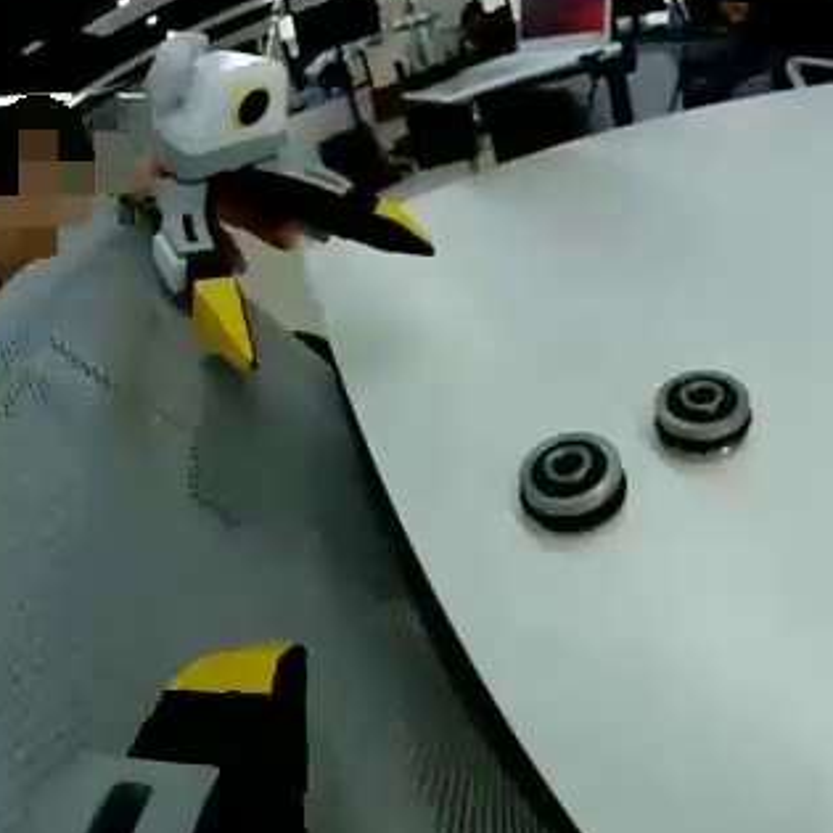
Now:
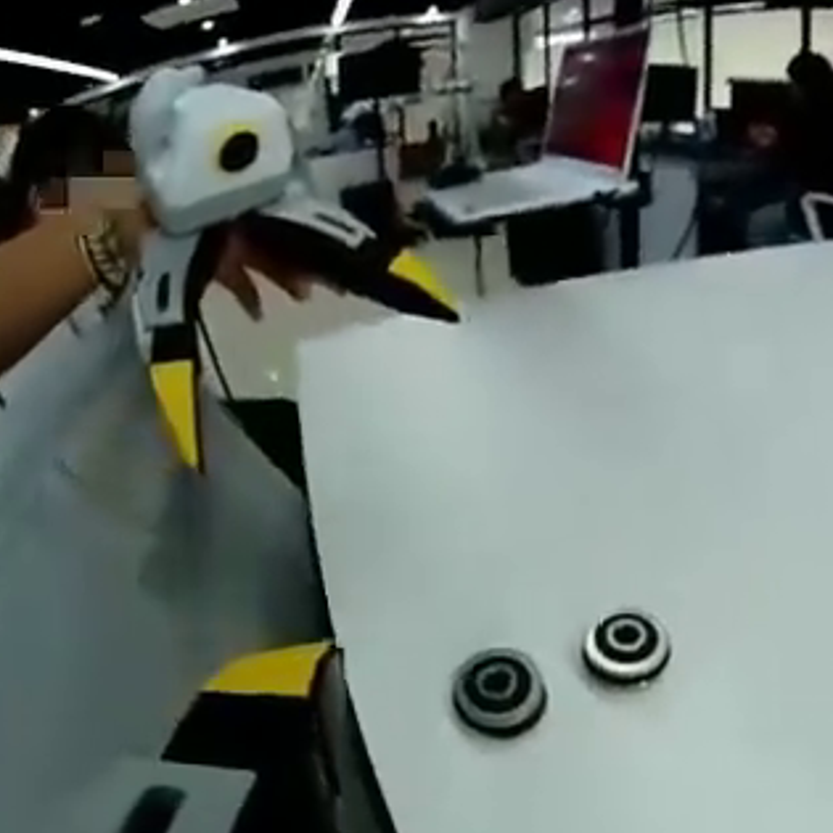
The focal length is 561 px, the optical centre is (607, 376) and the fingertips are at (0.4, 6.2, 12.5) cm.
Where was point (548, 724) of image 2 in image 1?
[628, 506]
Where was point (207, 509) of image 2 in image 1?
[255, 394]
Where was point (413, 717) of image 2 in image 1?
[475, 527]
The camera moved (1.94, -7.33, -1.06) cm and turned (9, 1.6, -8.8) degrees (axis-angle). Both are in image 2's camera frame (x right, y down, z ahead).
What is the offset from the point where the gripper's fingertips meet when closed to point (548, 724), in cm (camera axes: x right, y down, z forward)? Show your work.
Match in image 1: (628, 506)
Lens distortion: too large to triangulate
Depth by eye ≈ 22.5 cm
Right of the camera ≈ -2.8 cm
Down from the camera ≈ 16.2 cm
From the fingertips = (right, down, depth) - fingertips = (-2.8, 16.2, 22.5) - (0.4, 6.2, 12.5) = (-3.2, 10.0, 10.0) cm
Would closing now pinch that exact spot? no
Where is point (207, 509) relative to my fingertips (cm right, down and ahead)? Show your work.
Match in image 1: (255, 394)
Lens distortion: too large to triangulate
Depth by eye ≈ 25.6 cm
Right of the camera ≈ -23.0 cm
Down from the camera ≈ 7.6 cm
From the fingertips = (right, down, depth) - fingertips = (-23.0, 7.6, 25.6) - (0.4, 6.2, 12.5) = (-23.4, 1.4, 13.1) cm
Would closing now pinch that exact spot? no
